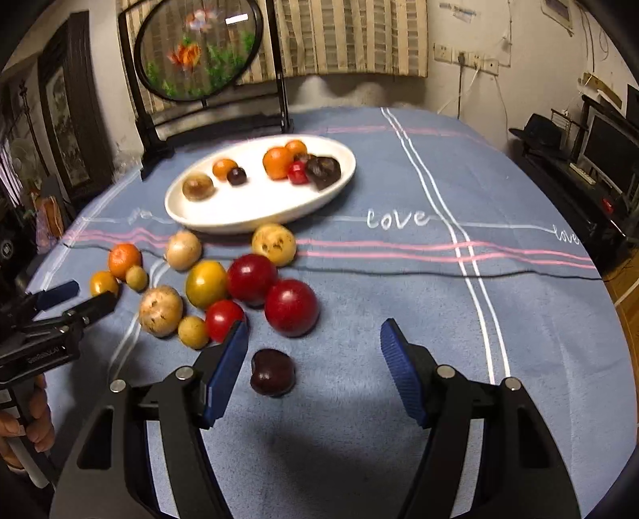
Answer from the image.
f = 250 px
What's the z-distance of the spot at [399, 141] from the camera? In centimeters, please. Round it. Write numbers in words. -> thirty-eight centimetres
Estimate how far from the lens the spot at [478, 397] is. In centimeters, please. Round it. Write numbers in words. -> six centimetres
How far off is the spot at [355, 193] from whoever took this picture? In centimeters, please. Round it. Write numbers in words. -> twenty-nine centimetres
